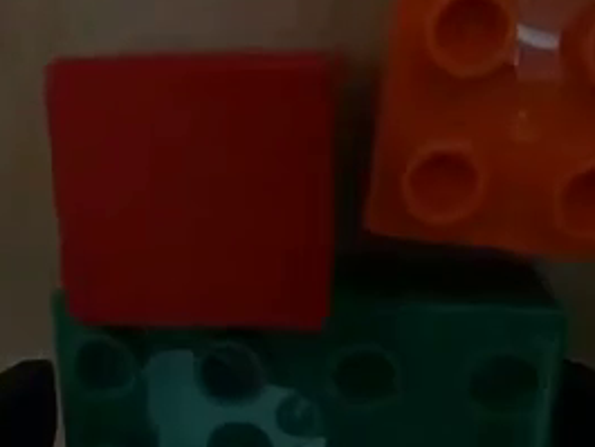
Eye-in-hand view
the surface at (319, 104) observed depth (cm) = 7.3
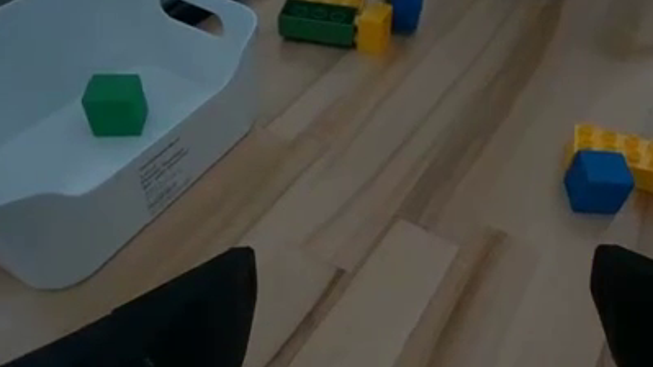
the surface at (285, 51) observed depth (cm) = 44.9
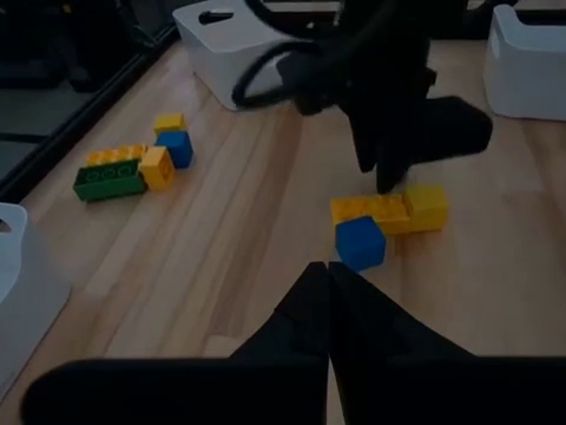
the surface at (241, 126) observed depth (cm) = 47.0
